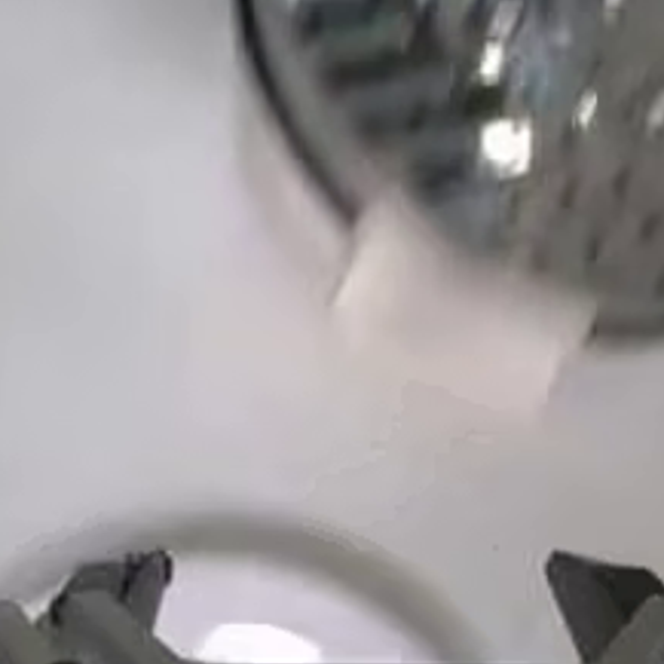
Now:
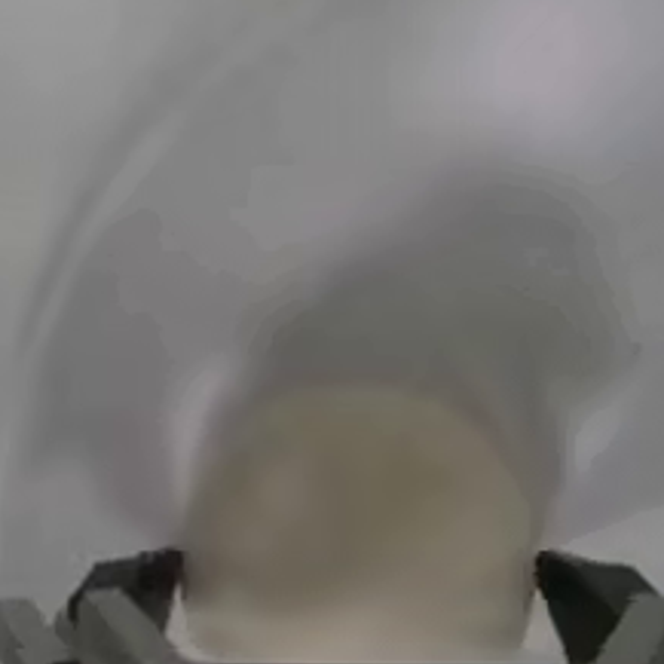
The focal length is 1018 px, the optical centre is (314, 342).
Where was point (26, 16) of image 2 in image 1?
out of view
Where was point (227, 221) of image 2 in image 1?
out of view
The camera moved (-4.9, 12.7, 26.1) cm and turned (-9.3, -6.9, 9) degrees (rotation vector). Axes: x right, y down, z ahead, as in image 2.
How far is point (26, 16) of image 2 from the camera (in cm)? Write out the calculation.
Same point in image 1: out of view, so can't triangulate
Depth by eye ~ 25.0 cm
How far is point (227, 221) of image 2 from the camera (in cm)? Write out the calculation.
Same point in image 1: out of view, so can't triangulate
Depth by eye ~ 23.2 cm
